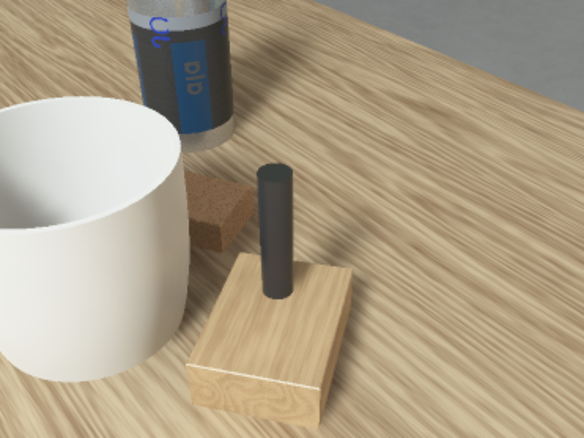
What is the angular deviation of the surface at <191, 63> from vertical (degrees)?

0°

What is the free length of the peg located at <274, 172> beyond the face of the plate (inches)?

2.6 inches

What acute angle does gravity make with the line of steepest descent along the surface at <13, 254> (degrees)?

0°

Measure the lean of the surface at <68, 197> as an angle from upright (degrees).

6°

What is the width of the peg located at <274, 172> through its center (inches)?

0.6 inches

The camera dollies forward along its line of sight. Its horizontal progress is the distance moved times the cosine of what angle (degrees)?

36°

